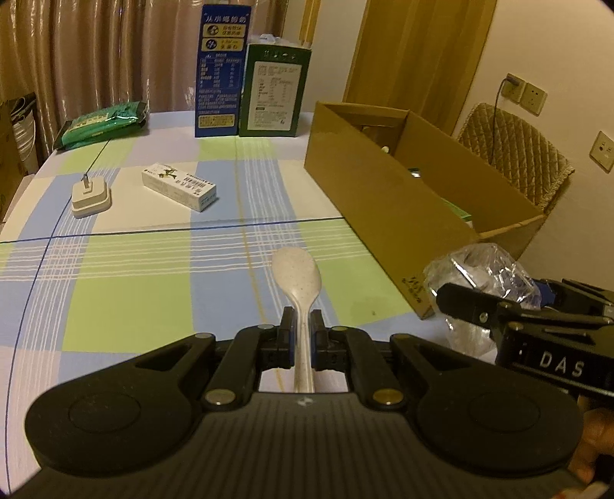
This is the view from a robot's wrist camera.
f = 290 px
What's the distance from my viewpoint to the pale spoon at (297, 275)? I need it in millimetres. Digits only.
160
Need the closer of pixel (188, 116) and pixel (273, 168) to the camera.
pixel (273, 168)
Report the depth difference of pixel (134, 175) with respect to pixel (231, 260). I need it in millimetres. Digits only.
76
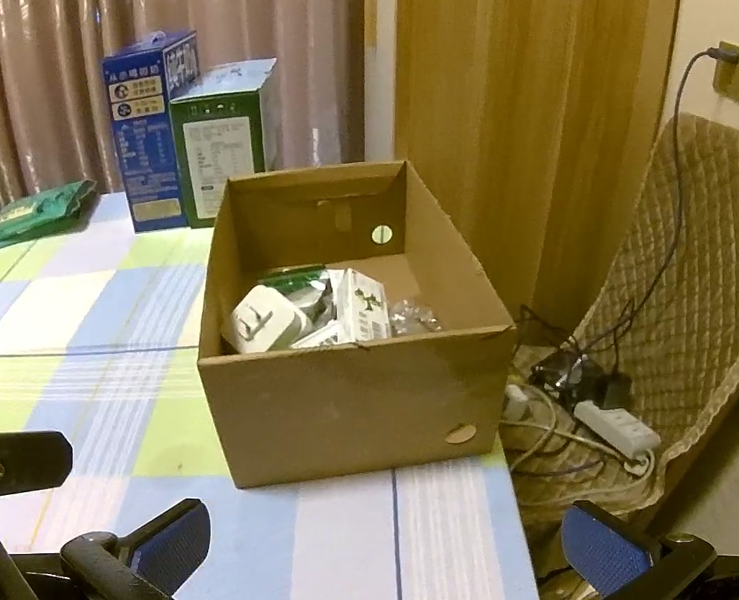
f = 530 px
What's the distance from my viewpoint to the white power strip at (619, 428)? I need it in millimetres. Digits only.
764
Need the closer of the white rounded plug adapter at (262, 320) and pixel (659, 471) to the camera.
white rounded plug adapter at (262, 320)
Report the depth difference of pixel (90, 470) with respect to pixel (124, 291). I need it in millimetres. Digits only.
-224
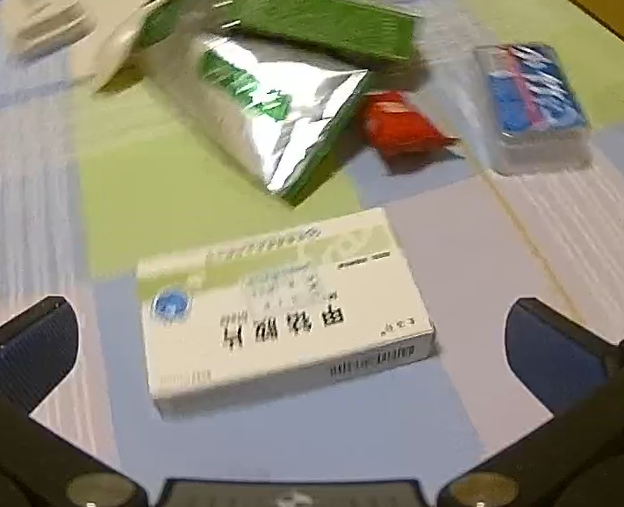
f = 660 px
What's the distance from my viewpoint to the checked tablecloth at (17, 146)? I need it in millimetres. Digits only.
341
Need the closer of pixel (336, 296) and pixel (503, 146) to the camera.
pixel (336, 296)
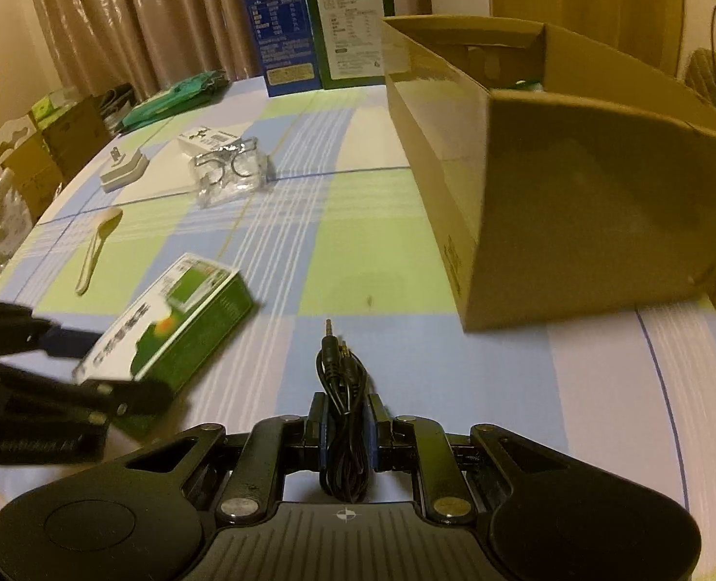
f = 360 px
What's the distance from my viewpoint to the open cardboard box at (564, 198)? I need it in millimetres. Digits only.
122
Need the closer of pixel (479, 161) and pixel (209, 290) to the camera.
pixel (479, 161)
